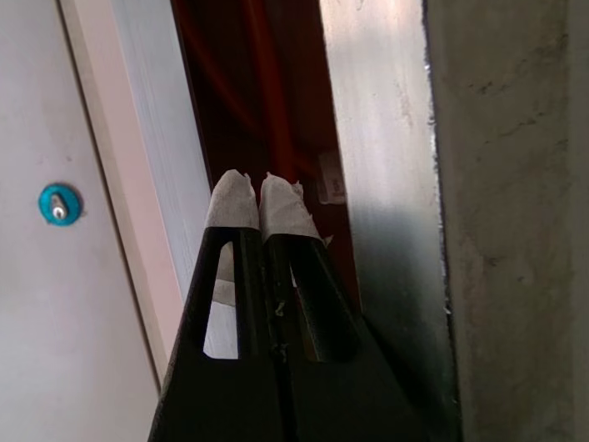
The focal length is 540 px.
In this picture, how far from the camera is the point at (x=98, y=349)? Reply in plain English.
I'd estimate 66.3 cm.
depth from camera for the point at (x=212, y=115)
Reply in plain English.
Looks like 44.7 cm.
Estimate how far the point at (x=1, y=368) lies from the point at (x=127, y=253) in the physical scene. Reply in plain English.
Approximately 24.9 cm.
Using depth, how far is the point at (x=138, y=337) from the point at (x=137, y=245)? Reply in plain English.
Roughly 13.9 cm.
